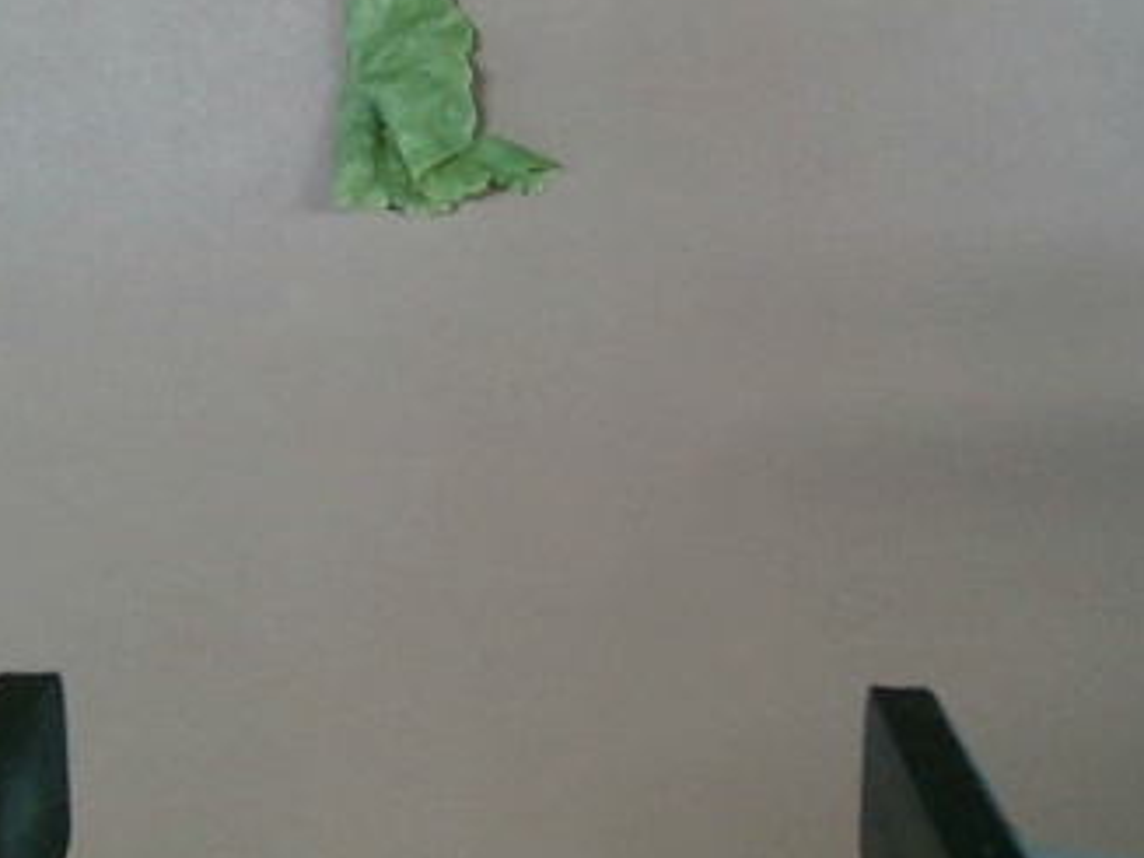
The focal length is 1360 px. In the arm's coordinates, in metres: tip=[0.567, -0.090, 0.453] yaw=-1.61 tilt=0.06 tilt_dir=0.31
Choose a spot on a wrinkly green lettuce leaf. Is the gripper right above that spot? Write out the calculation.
Wrinkly green lettuce leaf: at (414, 152)
Where the gripper would land: (554, 344)
Gap right in the image ≈ -0.058 m
Gap up in the image ≈ 0.088 m
Image right, in the arm's axes = (cos(yaw), sin(yaw)) = (cos(-1.61), sin(-1.61)) = (-0.039, -0.999)
Image up, in the arm's axes = (-sin(yaw), cos(yaw)) = (0.999, -0.039)
Move = gap right * image right + gap up * image up = -0.058 * (-0.039, -0.999) + 0.088 * (0.999, -0.039) = (0.090, 0.055) m
Goal = tip + move = (0.567, -0.090) + (0.090, 0.055) = (0.657, -0.035) m
Distance to move = sqrt(0.090^2 + 0.055^2) = 0.105 m
Lined up (within 0.02 m)? 0.105 >= 0.02, so no
